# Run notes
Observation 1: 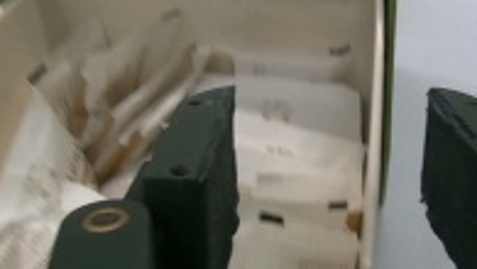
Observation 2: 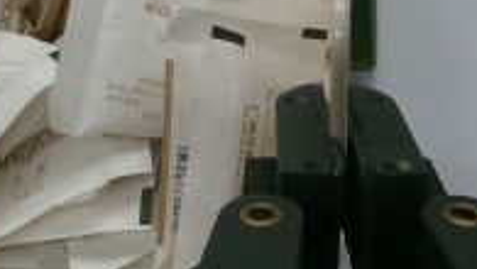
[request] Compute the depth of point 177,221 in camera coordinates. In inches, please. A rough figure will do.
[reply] About 5 inches.
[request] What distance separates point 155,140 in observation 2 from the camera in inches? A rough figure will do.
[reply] About 6 inches.
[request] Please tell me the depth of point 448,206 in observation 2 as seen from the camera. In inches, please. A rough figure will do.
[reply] About 3 inches.
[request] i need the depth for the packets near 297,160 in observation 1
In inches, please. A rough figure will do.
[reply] About 7 inches.
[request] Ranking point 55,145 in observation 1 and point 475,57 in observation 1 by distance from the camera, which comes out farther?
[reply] Point 475,57 in observation 1.
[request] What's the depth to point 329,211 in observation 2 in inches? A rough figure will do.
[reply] About 3 inches.
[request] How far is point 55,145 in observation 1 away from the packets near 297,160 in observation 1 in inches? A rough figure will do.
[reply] About 3 inches.
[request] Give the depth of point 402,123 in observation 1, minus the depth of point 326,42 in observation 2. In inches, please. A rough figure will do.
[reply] 6 inches.
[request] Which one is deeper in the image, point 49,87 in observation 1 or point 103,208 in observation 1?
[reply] Point 49,87 in observation 1.
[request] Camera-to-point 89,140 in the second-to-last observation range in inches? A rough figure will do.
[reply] About 9 inches.
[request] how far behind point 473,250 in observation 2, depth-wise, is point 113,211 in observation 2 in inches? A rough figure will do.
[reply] About 3 inches.
